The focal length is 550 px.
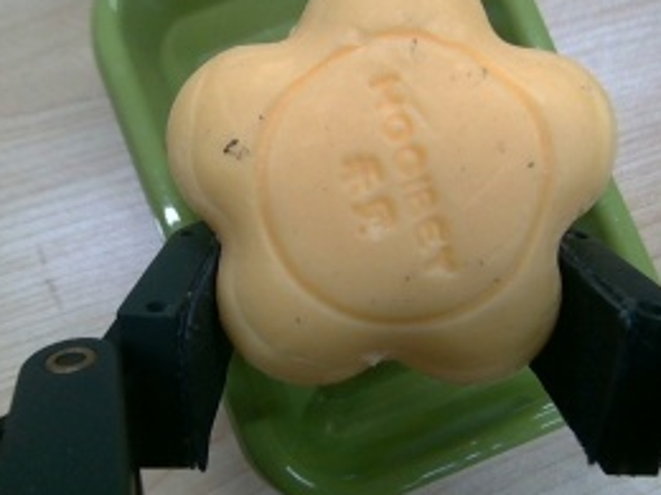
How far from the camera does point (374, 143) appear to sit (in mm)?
67

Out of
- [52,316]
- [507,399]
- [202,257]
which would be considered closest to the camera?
[202,257]

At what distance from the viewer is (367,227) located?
0.224 feet

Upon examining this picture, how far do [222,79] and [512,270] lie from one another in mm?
44

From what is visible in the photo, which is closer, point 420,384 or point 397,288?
point 397,288

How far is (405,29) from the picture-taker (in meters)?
0.068

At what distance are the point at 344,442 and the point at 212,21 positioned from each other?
101mm

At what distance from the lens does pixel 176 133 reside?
0.073 m

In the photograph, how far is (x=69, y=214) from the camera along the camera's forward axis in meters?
0.149

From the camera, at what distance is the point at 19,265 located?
0.147 m

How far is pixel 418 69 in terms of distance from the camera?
0.218ft

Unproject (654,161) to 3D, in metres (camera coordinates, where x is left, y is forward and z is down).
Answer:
(-0.089, 0.153, -0.024)

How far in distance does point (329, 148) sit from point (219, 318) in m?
0.032

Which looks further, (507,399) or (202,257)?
(507,399)

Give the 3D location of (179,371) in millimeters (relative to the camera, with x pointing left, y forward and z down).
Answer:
(19, 70, 16)

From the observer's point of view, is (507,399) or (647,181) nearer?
(507,399)

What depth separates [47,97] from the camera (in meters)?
0.152

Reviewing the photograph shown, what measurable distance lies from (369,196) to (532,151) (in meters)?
0.021

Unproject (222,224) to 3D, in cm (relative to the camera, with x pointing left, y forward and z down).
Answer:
(1.4, 7.3, -0.3)

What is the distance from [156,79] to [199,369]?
0.251 ft

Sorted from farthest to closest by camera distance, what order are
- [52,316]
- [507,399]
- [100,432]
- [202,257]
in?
[52,316] > [507,399] > [202,257] > [100,432]

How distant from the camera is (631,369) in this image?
0.230ft

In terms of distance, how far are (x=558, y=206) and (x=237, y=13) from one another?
0.096 metres
